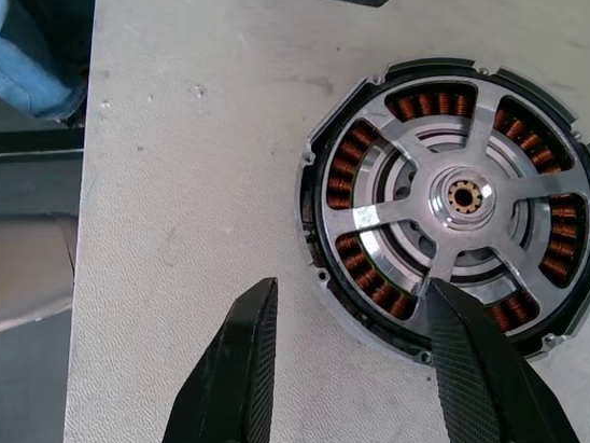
depth order the surface at x=539, y=22 vs the surface at x=514, y=247 - farther - The surface at x=539, y=22.
the surface at x=575, y=91–the surface at x=516, y=291 distance - 3.7 inches.
the surface at x=516, y=291 range from camera - 4.6 inches.
